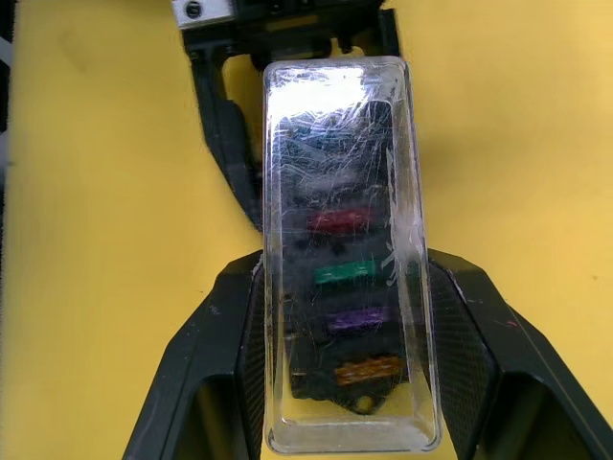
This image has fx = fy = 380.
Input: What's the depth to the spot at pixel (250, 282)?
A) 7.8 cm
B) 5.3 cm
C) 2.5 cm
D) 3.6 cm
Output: A
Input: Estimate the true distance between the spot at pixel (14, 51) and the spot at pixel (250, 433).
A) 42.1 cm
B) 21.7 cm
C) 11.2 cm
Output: B
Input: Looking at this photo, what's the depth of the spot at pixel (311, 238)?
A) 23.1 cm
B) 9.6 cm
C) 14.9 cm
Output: B
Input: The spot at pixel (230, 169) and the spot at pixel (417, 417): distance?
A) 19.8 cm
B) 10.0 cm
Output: B
